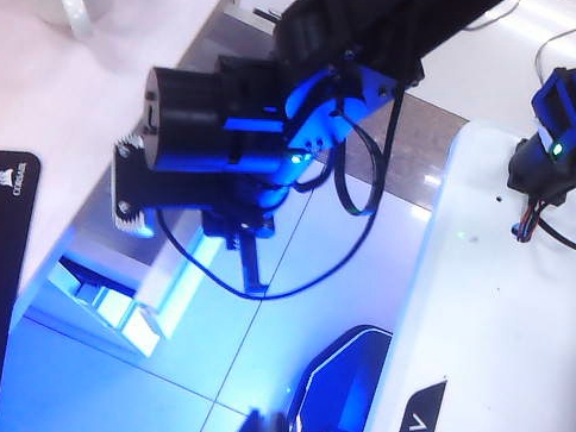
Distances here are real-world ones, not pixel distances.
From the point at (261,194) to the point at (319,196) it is 0.91 m.
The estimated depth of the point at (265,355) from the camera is 1.16 m.
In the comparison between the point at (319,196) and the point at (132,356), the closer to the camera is the point at (132,356).
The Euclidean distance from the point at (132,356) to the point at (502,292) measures 0.85 m.
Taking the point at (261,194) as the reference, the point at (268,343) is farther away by 0.77 m.
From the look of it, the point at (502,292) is 0.47 m from the camera.
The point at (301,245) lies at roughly 1.25 m from the camera.
